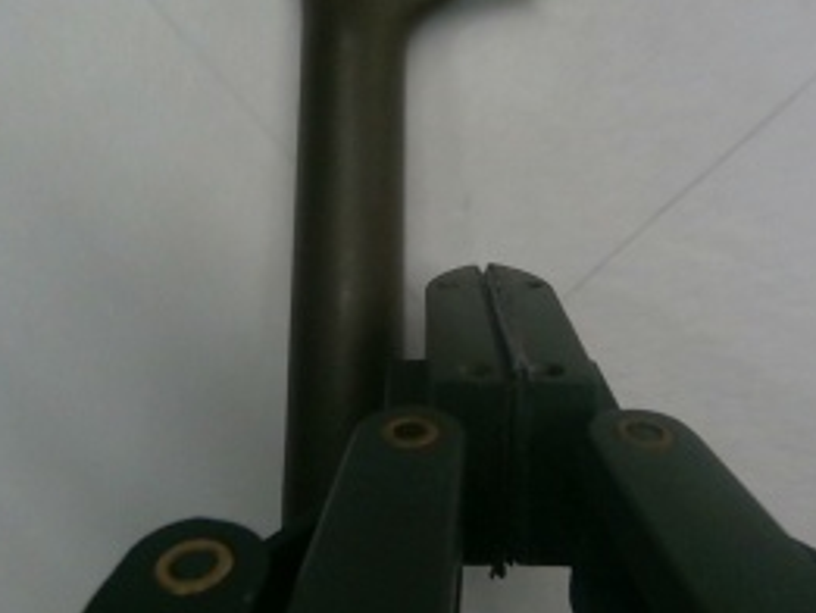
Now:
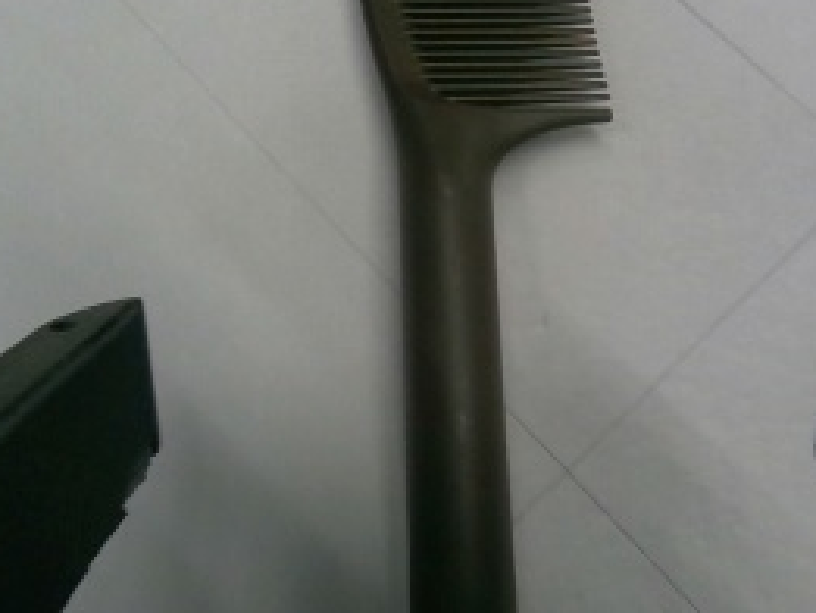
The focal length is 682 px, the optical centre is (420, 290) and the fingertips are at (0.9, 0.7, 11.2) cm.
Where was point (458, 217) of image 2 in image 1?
[356, 71]
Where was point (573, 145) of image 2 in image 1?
[507, 11]
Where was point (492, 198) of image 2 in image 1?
[405, 62]
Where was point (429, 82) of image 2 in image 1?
out of view
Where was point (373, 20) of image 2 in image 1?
out of view
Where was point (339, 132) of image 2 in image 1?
out of view
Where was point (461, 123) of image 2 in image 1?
out of view
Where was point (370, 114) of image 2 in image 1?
out of view
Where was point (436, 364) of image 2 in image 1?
[322, 229]
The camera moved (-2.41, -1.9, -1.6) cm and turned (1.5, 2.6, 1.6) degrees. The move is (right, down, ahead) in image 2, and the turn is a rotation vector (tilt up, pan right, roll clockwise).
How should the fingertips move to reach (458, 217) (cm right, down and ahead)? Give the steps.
Match in image 1: (356, 71)
Lens distortion: small
With the camera's turn undone = (356, 71) rotated by (-1.5, -2.6, -1.6) degrees = (319, 92)
Parallax in x = 319 - 458 = -139 px
Pixels from centre = 319 - 420 = -101 px
Depth = (focal length * move right - pixels from centre * move ahead) / parallax = (682 * (-2.41) - (-101) * (-1.6)) / (-139) = (-1643.62 - 161.6) / (-139) = -1805.22 / (-139) = 13.0 cm
Right of the camera = (x - centre x) * depth / focal length = (458 - 420) * 13.0 / 682 = 0.7 cm
Down from the camera = (y - centre y) * depth / focal length = (217 - 290) * 13.0 / 682 = -1.4 cm
Offset = (right, down, depth) - fingertips = (0.7, -1.4, 13.0) - (0.9, 0.7, 11.2) = (-0.2, -2.1, 1.8) cm
Between the fingers? no
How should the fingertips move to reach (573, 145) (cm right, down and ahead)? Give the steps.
Match in image 1: (507, 11)
Lens distortion: small
With the camera's turn undone = (507, 11) rotated by (-1.5, -2.6, -1.6) degrees = (468, 31)
Parallax in y = 31 - 145 = -114 px
Pixels from centre = 31 - 290 = -259 px
Depth = (focal length * move down - pixels from centre * move ahead) / parallax = (682 * (-1.9) - (-259) * (-1.6)) / (-114) = (-1295.8 - 414.4) / (-114) = -1710.2 / (-114) = 15.0 cm
Right of the camera = (x - centre x) * depth / focal length = (573 - 420) * 15.0 / 682 = 3.4 cm
Down from the camera = (y - centre y) * depth / focal length = (145 - 290) * 15.0 / 682 = -3.2 cm
Offset = (right, down, depth) - fingertips = (3.4, -3.2, 15.0) - (0.9, 0.7, 11.2) = (2.5, -3.9, 3.8) cm
Between the fingers? no
